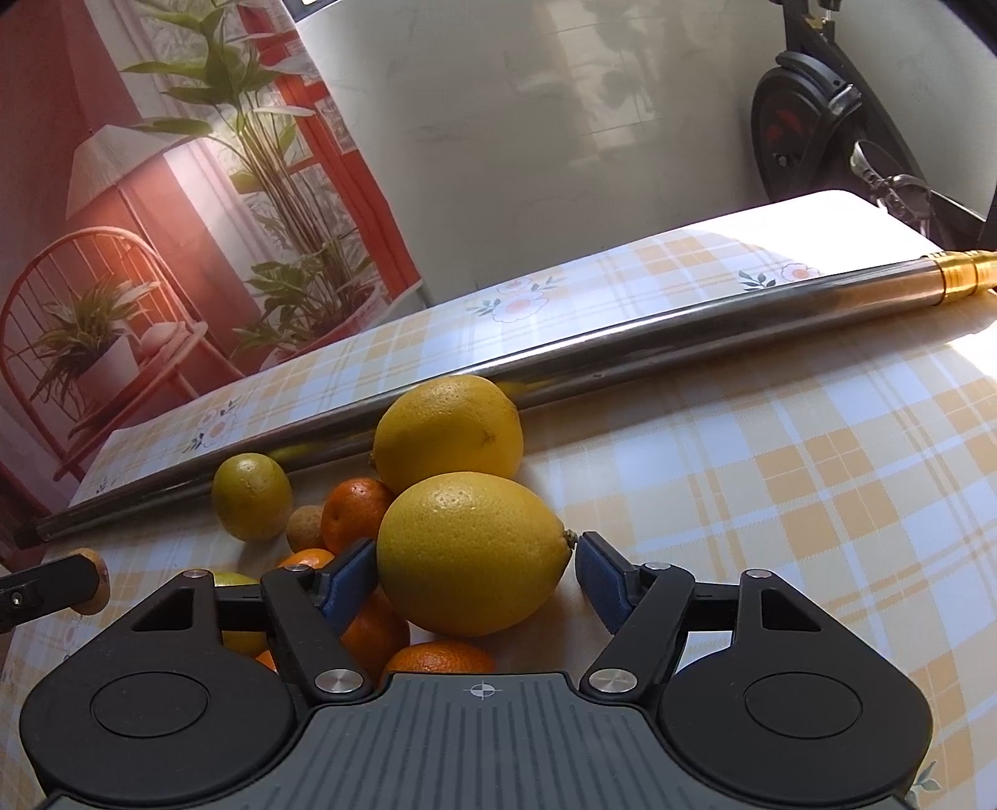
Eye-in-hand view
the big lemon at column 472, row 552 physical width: 2.0 in.
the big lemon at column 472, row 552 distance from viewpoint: 4.5 in.
